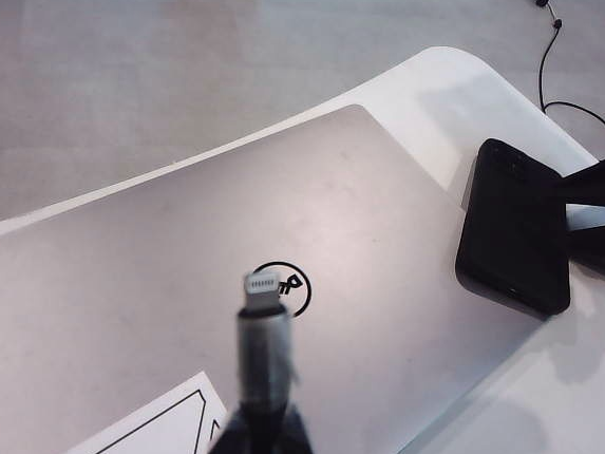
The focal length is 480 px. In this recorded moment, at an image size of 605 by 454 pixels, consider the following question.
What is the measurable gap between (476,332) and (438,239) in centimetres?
7.1

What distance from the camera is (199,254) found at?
30.1cm

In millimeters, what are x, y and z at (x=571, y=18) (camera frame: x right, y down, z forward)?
(1171, -907, 2075)

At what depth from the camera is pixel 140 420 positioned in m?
0.243

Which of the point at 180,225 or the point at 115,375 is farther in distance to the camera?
the point at 180,225

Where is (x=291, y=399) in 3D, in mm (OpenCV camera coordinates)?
(-6, 94, 262)

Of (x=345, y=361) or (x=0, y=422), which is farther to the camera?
(x=345, y=361)

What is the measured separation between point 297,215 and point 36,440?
0.194 m

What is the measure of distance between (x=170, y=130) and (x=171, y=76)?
0.707ft

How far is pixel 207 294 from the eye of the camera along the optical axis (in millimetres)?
288

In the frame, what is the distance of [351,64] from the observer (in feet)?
5.223

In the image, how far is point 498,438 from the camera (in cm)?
28.7

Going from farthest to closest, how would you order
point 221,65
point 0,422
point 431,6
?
1. point 431,6
2. point 221,65
3. point 0,422

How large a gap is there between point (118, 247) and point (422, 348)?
7.72 inches

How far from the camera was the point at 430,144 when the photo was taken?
0.428 m

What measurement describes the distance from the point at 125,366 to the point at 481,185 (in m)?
0.289

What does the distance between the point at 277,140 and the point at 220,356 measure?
0.173 m

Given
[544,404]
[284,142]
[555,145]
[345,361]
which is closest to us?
[345,361]

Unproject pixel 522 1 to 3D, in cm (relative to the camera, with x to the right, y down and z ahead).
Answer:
(95.1, -97.6, 207.4)

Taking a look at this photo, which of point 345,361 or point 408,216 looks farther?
point 408,216

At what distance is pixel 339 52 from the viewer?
1623mm

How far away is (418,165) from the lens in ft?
1.261

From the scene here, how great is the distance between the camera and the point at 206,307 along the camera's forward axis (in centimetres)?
28.3
